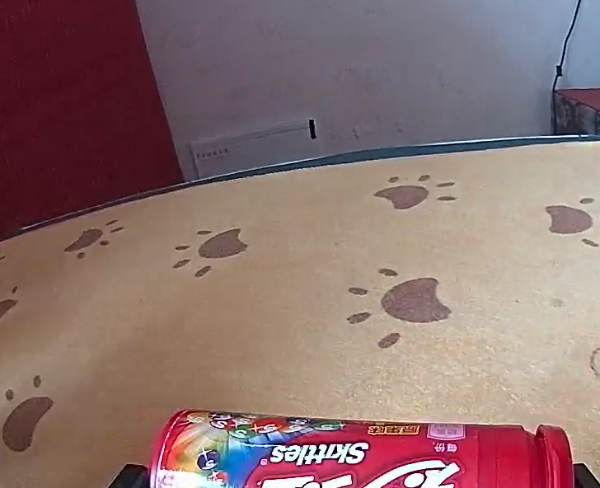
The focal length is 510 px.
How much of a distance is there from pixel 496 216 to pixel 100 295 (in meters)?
0.302

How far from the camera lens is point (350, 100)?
1.548 meters

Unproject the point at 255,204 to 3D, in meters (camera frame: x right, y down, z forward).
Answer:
(-0.039, -0.035, 0.443)

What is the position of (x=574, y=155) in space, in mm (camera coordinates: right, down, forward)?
(254, -92, 427)

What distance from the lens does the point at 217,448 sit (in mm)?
104

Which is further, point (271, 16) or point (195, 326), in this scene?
point (271, 16)

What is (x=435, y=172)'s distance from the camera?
0.433 meters

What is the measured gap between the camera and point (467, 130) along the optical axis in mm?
1547

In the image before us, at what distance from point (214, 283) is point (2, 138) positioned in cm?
59.7

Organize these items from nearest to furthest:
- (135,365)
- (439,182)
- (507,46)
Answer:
1. (135,365)
2. (439,182)
3. (507,46)

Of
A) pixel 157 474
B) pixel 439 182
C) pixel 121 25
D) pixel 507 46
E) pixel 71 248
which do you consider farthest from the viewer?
pixel 507 46

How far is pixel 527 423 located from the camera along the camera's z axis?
0.640 ft

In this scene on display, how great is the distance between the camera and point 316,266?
1.098ft

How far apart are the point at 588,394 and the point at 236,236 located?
11.03 inches

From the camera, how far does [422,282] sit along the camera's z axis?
0.298 metres

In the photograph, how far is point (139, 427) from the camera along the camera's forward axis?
0.796 feet

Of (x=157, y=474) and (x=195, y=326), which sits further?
(x=195, y=326)

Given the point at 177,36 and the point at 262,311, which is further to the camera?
the point at 177,36

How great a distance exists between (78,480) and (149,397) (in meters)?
0.062

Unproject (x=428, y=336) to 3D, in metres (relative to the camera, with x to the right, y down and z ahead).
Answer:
(0.067, 0.048, 0.256)

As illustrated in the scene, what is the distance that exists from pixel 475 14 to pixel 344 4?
1.294ft

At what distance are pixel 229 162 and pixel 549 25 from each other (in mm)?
1122

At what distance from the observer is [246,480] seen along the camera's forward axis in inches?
3.83
